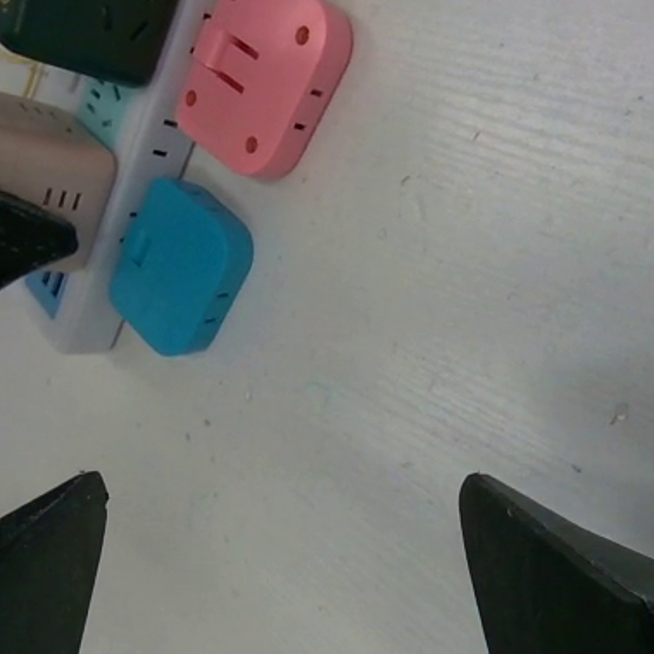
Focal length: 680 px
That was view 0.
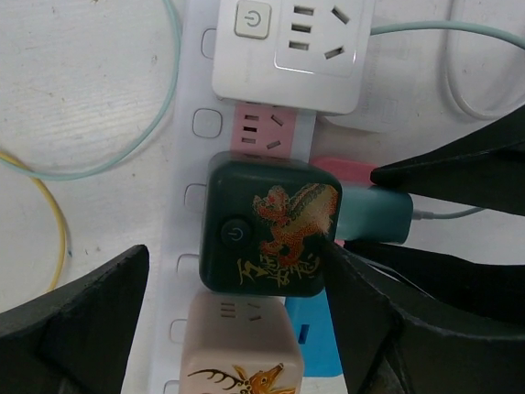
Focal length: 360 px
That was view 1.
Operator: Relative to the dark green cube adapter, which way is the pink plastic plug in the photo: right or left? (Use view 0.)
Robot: right
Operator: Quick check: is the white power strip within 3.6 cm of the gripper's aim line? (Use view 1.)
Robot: yes
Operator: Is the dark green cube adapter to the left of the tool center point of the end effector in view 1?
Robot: no
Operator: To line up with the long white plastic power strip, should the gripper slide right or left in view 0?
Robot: left
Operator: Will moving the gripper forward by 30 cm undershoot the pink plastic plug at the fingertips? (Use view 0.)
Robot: no
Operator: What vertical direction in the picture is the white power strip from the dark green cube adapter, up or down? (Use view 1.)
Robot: up
